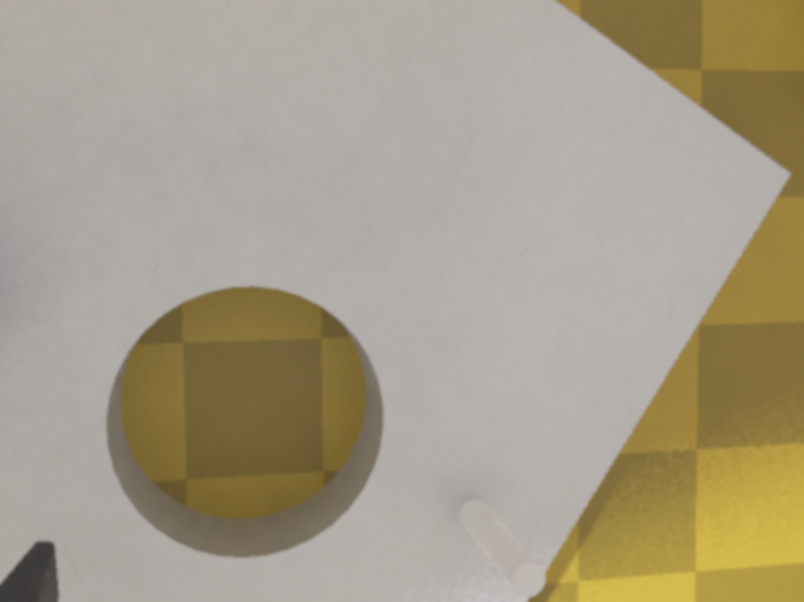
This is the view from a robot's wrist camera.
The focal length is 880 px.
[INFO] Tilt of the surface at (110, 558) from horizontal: 0°
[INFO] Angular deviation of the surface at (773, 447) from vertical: 90°
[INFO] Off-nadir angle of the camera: 13°
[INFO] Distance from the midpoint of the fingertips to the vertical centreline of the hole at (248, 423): 0.04 meters
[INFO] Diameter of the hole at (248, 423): 0.05 meters
